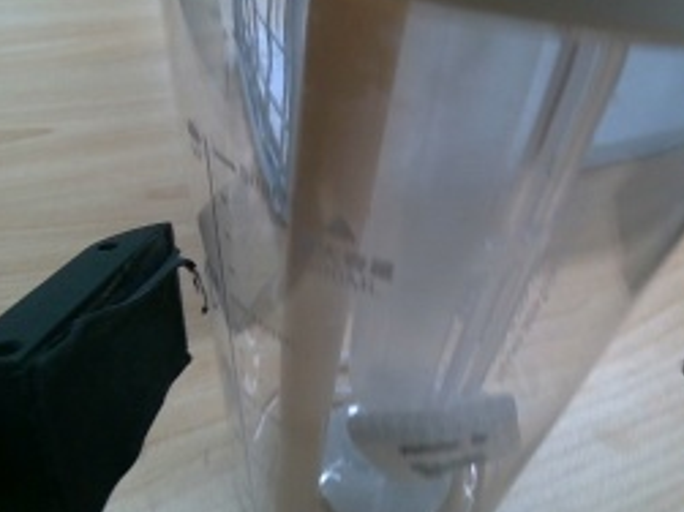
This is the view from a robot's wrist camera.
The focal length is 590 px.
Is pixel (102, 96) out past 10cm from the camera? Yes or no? yes
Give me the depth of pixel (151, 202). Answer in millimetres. 240mm
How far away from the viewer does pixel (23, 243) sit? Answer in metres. 0.219m
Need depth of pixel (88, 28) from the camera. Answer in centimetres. 33.1cm
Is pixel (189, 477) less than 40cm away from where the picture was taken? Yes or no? yes
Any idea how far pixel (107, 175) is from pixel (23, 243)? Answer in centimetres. 4.4cm
